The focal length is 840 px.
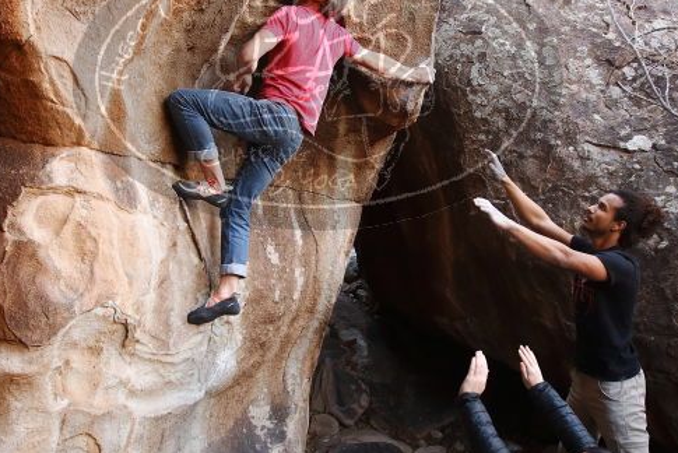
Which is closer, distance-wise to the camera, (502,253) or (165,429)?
(165,429)

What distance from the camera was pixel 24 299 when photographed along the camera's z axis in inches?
99.6

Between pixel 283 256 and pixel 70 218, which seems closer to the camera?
pixel 70 218

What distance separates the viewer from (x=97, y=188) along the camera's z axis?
2739 mm

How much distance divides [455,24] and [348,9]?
3.93 feet

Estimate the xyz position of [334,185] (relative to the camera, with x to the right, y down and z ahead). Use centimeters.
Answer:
(-2, -20, 399)

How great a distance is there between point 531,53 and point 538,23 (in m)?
0.20

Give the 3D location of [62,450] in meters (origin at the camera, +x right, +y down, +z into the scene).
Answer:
(-0.94, 0.76, 2.81)

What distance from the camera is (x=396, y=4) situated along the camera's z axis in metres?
3.52

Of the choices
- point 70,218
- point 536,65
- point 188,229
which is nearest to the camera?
point 70,218

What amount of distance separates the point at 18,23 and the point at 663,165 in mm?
2903

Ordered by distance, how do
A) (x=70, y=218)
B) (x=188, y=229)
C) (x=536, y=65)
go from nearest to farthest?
(x=70, y=218) → (x=188, y=229) → (x=536, y=65)

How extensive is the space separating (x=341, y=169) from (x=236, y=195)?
894 mm

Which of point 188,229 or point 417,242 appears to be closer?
point 188,229

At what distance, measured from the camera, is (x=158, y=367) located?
311 cm

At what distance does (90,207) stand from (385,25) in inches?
59.4

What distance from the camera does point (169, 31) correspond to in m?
3.00

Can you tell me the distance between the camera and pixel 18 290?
2524 mm

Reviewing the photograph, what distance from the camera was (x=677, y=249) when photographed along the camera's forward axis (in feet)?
12.7

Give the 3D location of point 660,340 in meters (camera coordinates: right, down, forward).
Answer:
(1.50, 0.53, 3.95)

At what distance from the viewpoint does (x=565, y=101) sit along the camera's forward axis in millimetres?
4099

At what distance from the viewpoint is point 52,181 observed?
2.62 metres

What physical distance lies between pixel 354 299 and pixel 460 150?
226cm
